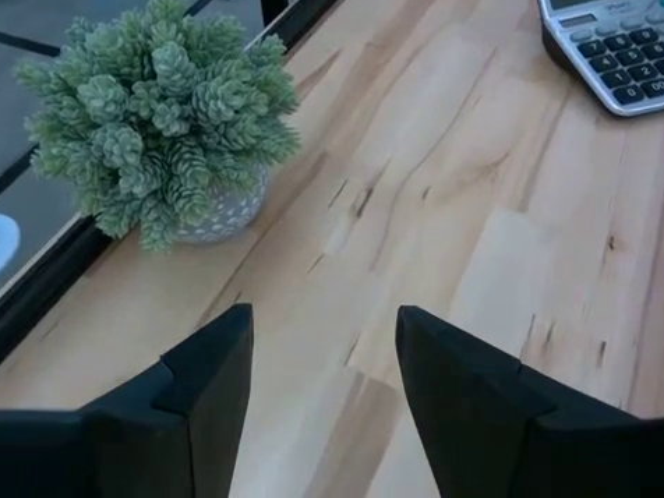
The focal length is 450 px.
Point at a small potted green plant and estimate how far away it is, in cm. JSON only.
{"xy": [158, 127], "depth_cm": 22.2}
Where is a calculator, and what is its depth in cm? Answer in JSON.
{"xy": [643, 49], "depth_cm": 35.8}
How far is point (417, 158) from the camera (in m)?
0.34
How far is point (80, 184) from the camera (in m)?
0.25
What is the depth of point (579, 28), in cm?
37.5
